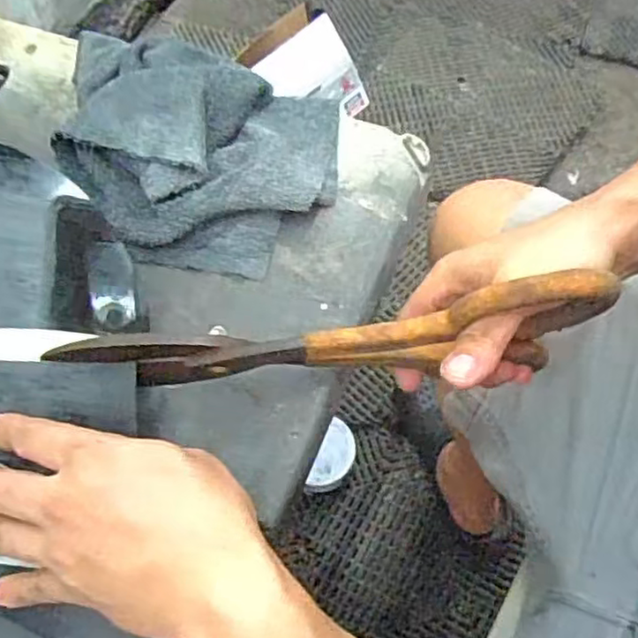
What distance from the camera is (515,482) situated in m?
0.501

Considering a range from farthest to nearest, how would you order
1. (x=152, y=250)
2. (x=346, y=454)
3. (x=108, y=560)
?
(x=346, y=454) > (x=152, y=250) > (x=108, y=560)

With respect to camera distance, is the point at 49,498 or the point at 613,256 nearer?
the point at 49,498

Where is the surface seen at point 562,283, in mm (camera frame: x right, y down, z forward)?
(117, -16, 318)

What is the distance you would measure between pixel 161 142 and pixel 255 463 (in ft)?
0.750

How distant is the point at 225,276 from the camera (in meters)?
0.457

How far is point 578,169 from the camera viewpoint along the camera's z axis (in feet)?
4.163

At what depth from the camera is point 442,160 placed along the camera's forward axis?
4.087ft

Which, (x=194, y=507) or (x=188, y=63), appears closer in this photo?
(x=194, y=507)

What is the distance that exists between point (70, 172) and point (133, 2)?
4.258 feet

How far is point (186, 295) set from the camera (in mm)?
452

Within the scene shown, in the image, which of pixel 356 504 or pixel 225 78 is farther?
pixel 356 504

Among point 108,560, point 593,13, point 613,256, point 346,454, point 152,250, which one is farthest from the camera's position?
point 593,13

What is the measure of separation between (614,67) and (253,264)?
124.2cm

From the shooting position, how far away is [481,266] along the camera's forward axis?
36.9 centimetres

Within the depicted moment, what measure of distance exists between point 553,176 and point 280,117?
90.4cm

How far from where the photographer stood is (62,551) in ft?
1.003

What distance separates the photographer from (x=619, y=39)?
1412 mm

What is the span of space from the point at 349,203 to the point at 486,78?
993mm

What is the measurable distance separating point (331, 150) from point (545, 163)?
2.926 feet

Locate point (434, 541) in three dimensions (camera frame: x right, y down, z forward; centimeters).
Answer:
(17.2, 33.3, 97.0)

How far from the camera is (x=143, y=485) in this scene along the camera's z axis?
11.87 inches

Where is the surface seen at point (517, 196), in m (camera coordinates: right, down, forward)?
(0.168, -0.101, 0.564)
